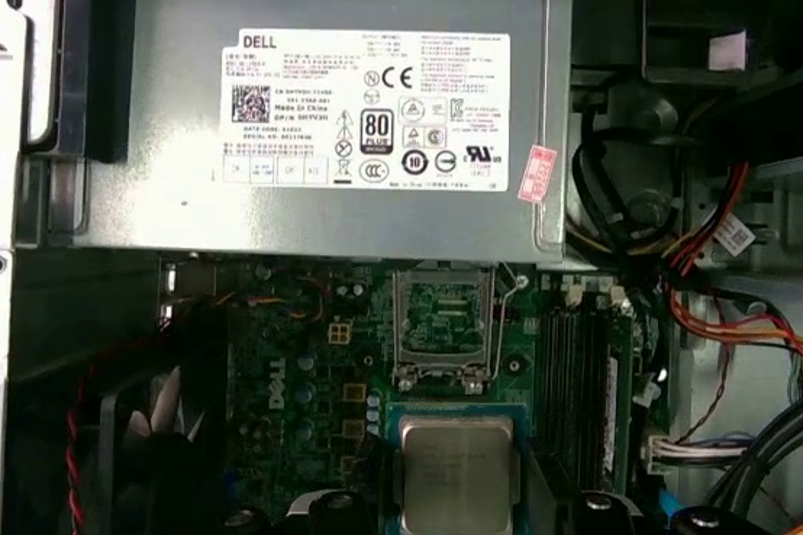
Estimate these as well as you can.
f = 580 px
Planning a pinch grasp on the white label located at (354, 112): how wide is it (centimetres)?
4.2 centimetres
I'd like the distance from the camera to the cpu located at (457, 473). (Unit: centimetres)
15.1 centimetres
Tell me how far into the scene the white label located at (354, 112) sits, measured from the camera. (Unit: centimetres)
15.5 centimetres
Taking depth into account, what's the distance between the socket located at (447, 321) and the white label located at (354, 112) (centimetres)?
16.5 centimetres
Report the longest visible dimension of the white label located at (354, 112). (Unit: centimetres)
7.8 centimetres
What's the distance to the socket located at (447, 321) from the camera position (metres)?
0.297 metres
